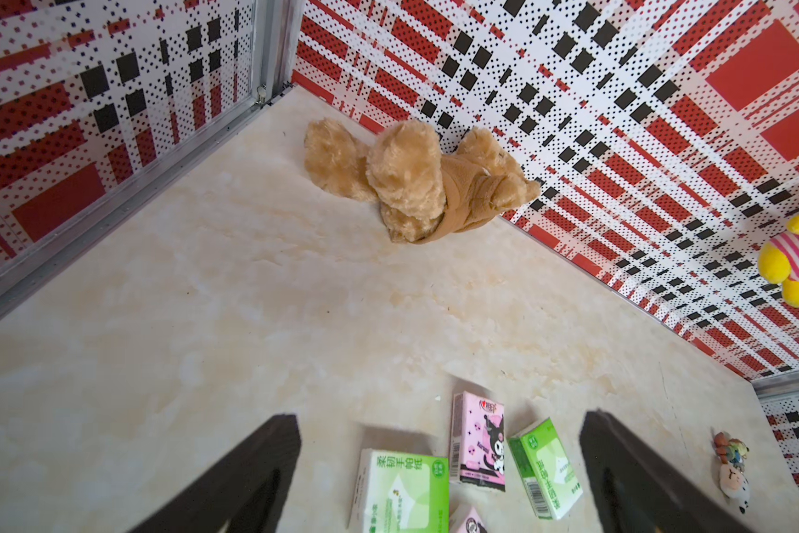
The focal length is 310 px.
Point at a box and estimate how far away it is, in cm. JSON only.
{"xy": [402, 485], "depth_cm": 24.7}
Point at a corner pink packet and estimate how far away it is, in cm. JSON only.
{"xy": [478, 444], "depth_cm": 29.5}
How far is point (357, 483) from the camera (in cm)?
25.0
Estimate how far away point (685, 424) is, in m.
0.52
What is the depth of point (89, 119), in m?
0.26
